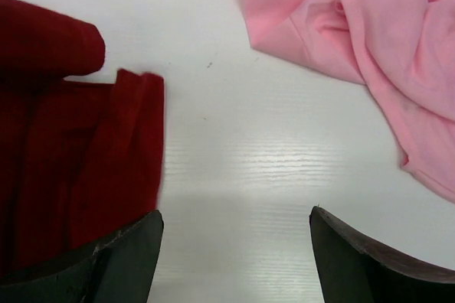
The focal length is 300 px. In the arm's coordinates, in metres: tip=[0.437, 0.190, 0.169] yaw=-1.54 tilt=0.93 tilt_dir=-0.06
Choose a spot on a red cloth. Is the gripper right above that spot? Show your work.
Red cloth: pixel (82, 144)
Where the gripper would land: (225, 205)
Gap right in the image: about -0.127 m
Gap up in the image: about 0.057 m
Image right, in the arm's axes = (cos(yaw), sin(yaw)) = (cos(-1.54), sin(-1.54)) = (0.031, -1.000)
Image up, in the arm's axes = (-sin(yaw), cos(yaw)) = (1.000, 0.031)
Move = gap right * image right + gap up * image up = -0.127 * (0.031, -1.000) + 0.057 * (1.000, 0.031) = (0.053, 0.129) m
New position = tip + move = (0.437, 0.190) + (0.053, 0.129) = (0.490, 0.319) m
Distance to move = sqrt(0.053^2 + 0.129^2) = 0.139 m
Lined up (within 0.02 m)? 0.139 >= 0.02, so no
